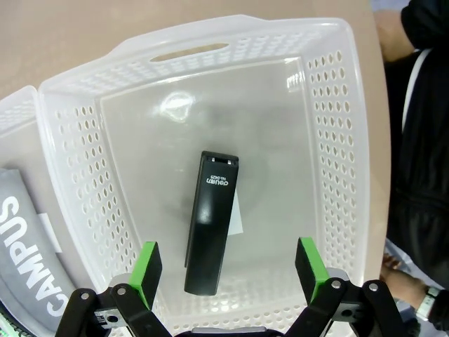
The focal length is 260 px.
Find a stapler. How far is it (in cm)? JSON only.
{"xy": [211, 223], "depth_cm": 19.6}
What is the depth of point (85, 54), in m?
0.197
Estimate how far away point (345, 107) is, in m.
0.164
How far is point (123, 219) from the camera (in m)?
0.229
